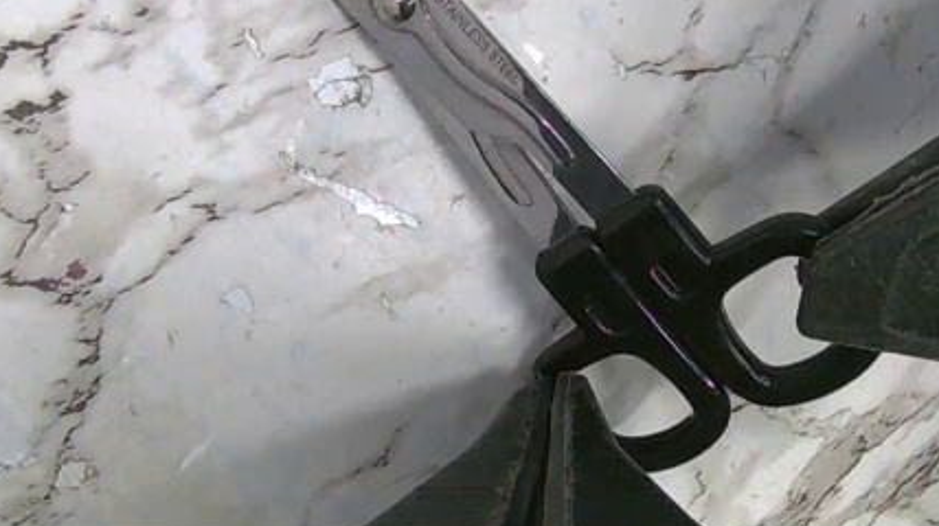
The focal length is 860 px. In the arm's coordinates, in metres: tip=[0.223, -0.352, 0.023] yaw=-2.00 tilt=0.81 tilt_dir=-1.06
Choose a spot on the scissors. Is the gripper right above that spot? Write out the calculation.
Scissors: pixel (628, 268)
Where the gripper would land: (533, 379)
Error right in the picture ≈ 0.005 m
Error up in the picture ≈ 0.024 m
Picture right, in the arm's axes = (cos(yaw), sin(yaw)) = (cos(-2.00), sin(-2.00)) = (-0.416, -0.909)
Picture up, in the arm's axes = (-sin(yaw), cos(yaw)) = (0.909, -0.416)
Move = error right * picture right + error up * picture up = 0.005 * (-0.416, -0.909) + 0.024 * (0.909, -0.416) = (0.020, -0.015) m
Goal = tip + move = (0.223, -0.352) + (0.020, -0.015) = (0.243, -0.367) m
Distance to move = sqrt(0.020^2 + (-0.015)^2) = 0.025 m
Lined up (within 0.02 m)? 0.025 >= 0.02, so no
